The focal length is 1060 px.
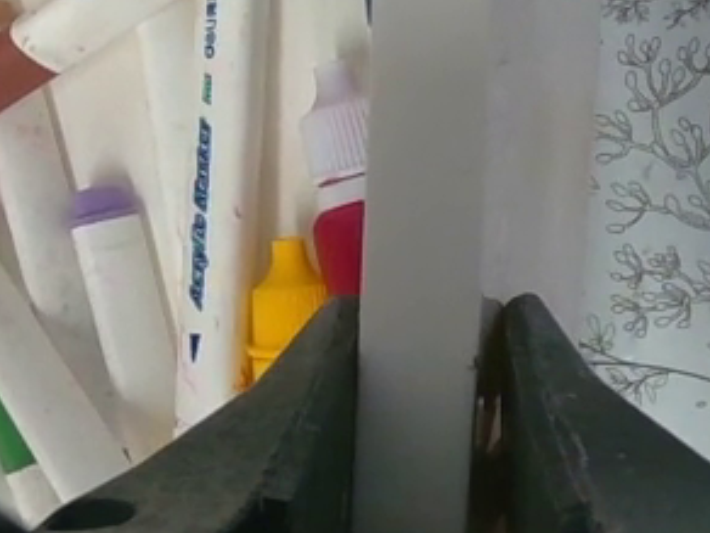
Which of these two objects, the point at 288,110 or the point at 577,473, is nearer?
the point at 577,473

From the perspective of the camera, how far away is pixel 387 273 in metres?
0.118

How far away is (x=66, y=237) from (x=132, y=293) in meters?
0.019

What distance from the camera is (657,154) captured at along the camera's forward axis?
1.085 ft

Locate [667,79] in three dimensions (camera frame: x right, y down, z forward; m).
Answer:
(0.100, -0.060, 0.327)

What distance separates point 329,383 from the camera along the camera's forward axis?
4.35 inches

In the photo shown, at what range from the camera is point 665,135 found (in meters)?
0.329

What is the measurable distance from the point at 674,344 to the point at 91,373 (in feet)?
0.677

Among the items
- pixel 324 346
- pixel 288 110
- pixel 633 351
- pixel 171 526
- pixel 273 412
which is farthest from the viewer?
pixel 633 351

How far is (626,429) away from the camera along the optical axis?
94mm

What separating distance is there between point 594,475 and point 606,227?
0.267 meters

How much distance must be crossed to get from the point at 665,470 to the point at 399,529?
0.042 metres

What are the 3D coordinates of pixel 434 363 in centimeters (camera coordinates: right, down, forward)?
(0.9, 1.1, 11.7)

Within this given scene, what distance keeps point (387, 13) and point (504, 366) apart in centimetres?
4.4

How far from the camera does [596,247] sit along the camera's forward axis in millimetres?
342

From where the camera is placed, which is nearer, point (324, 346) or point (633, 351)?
point (324, 346)

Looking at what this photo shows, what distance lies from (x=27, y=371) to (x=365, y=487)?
0.301ft

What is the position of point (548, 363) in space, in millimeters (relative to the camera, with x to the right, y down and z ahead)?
(21, 10, 113)

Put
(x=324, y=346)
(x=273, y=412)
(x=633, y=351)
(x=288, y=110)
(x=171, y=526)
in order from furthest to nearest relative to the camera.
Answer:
(x=633, y=351)
(x=288, y=110)
(x=324, y=346)
(x=273, y=412)
(x=171, y=526)

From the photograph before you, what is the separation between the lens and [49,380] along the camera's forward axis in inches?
7.49

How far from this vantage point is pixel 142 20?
186 millimetres

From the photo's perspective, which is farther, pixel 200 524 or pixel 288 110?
pixel 288 110

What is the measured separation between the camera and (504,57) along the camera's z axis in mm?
123
